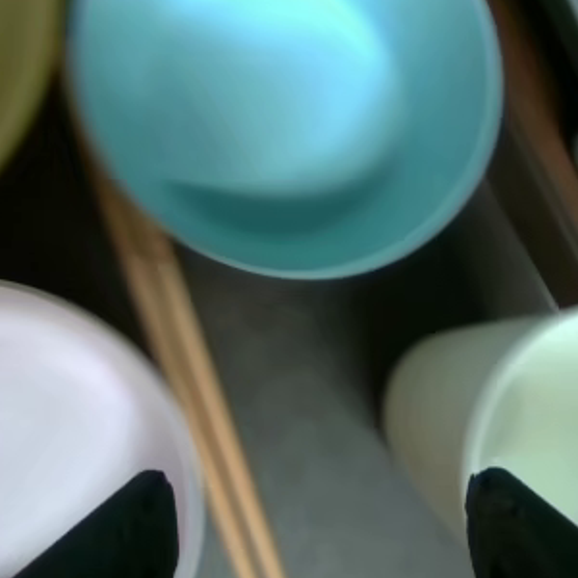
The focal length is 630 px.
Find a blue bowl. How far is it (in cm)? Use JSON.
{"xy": [284, 54], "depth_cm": 21.6}
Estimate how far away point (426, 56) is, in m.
0.20
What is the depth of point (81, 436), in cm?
19.8
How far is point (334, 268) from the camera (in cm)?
17.1
